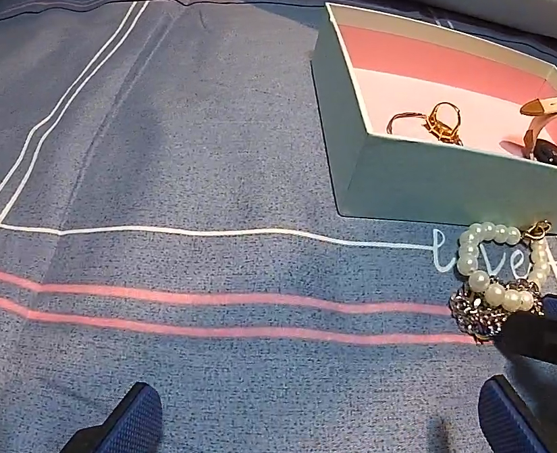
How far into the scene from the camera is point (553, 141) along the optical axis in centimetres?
27.7

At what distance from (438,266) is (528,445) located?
0.114m

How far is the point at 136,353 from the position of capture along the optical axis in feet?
0.462

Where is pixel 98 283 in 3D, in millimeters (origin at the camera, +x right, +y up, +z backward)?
(-75, -22, -160)

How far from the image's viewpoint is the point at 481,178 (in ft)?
0.569

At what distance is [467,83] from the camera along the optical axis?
0.293 metres

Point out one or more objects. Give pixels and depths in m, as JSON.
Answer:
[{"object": "bed", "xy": [186, 149], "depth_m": 0.216}]

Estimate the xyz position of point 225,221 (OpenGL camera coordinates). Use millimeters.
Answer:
(-24, 2, -184)

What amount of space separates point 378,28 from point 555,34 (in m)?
0.292

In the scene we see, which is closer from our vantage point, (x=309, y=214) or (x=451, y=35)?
(x=309, y=214)

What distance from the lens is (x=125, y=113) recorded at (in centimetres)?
23.7

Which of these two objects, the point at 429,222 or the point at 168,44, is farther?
the point at 168,44

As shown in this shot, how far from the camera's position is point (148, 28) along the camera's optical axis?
0.319 m

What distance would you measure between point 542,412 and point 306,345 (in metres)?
0.108

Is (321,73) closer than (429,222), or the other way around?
(429,222)

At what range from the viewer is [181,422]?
0.125 metres

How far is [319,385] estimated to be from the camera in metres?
0.137
